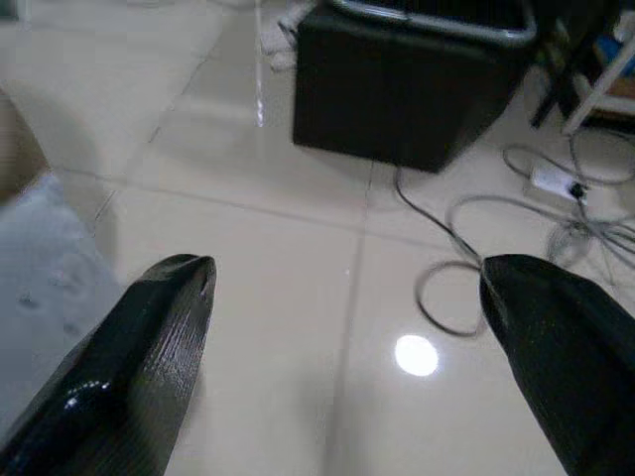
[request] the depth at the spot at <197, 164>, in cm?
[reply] 91.9 cm
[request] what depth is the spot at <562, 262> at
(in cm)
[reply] 83.0 cm
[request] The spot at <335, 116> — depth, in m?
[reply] 0.886 m
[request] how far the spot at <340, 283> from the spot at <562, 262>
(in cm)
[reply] 46.6 cm
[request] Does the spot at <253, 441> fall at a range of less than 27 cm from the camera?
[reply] No
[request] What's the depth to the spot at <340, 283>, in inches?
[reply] 30.5 in
